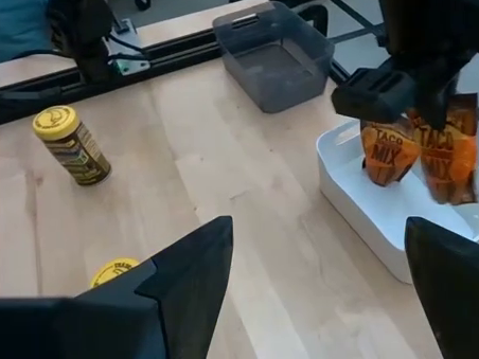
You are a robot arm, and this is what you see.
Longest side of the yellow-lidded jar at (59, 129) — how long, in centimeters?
11.5 centimeters
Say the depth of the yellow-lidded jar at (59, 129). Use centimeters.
39.4 centimeters
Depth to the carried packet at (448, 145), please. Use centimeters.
31.5 centimeters
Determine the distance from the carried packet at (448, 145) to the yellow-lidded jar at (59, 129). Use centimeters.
42.1 centimeters
